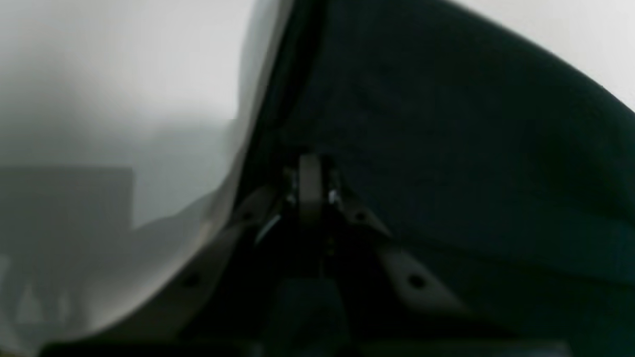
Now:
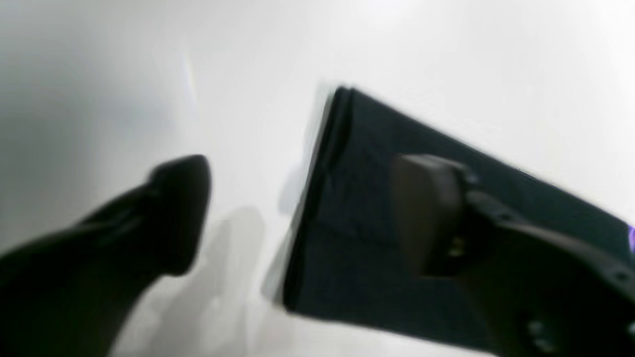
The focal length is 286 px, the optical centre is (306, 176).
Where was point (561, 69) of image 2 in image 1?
out of view
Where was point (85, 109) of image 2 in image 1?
out of view
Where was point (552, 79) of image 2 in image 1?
out of view
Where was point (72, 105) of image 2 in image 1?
out of view
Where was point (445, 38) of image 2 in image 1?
out of view
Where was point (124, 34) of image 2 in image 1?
out of view
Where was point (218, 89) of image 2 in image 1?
out of view
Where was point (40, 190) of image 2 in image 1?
out of view
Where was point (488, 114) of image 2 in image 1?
out of view
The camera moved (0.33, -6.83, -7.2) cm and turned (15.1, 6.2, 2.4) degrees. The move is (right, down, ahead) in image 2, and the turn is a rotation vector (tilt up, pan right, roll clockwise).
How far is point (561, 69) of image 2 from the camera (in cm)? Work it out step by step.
Match in image 1: out of view, so can't triangulate
Depth ≈ 28.7 cm
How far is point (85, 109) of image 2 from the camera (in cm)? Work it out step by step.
Match in image 1: out of view, so can't triangulate
Depth ≈ 18.5 cm
